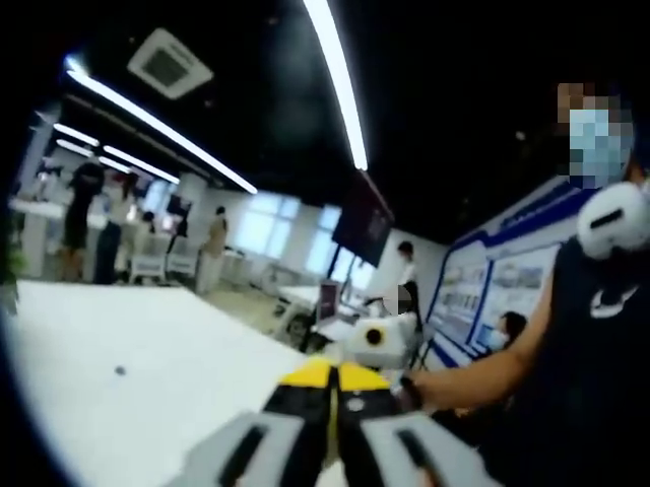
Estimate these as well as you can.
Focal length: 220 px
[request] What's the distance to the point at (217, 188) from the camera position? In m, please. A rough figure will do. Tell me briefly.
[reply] Looks like 5.1 m.
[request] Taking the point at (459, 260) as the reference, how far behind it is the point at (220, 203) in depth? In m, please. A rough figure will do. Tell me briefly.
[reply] 1.8 m, approximately.
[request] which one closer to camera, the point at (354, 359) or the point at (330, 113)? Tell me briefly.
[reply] The point at (354, 359) is closest.
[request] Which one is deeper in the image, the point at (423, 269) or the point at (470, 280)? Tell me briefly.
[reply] I'd go with the point at (423, 269).
